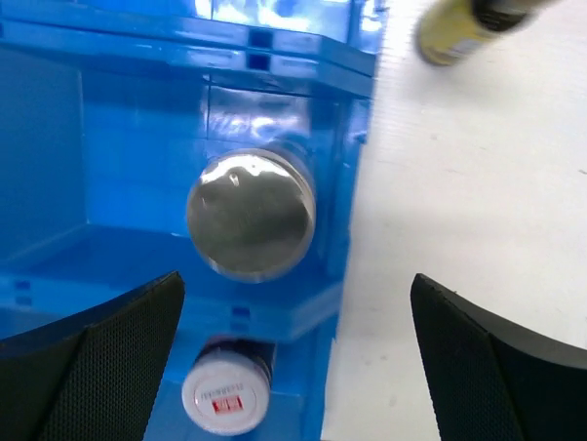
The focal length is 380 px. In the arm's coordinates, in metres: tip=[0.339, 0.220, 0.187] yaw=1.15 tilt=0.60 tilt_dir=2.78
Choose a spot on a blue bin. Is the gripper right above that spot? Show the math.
Blue bin: at (124, 93)
Where the gripper would land: (300, 260)
Gap right in the image ≈ -0.147 m
Gap up in the image ≈ 0.084 m
Image right, in the arm's axes = (cos(yaw), sin(yaw)) = (cos(1.15), sin(1.15)) = (0.408, 0.913)
Image up, in the arm's axes = (-sin(yaw), cos(yaw)) = (-0.913, 0.408)
Move = gap right * image right + gap up * image up = -0.147 * (0.408, 0.913) + 0.084 * (-0.913, 0.408) = (-0.137, -0.100) m
New position = tip + move = (0.339, 0.220) + (-0.137, -0.100) = (0.202, 0.120) m
Length of the move = sqrt((-0.137)^2 + (-0.100)^2) = 0.170 m
Lined up (within 0.02 m)? 0.170 >= 0.02, so no
